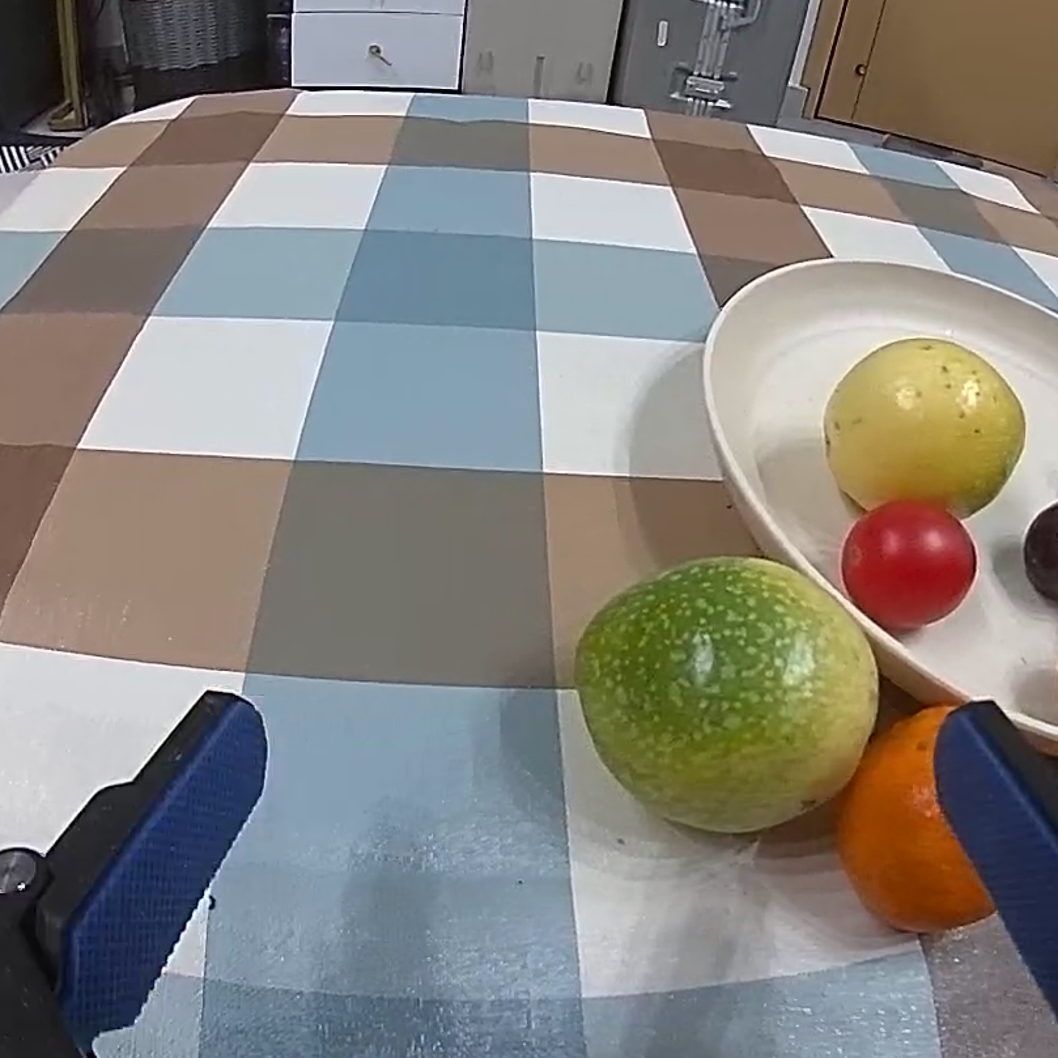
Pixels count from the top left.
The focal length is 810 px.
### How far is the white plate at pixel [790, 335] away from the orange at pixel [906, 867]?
17.6 cm

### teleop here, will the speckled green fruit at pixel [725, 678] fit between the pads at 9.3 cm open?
yes

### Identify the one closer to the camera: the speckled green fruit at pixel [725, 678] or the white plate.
the speckled green fruit

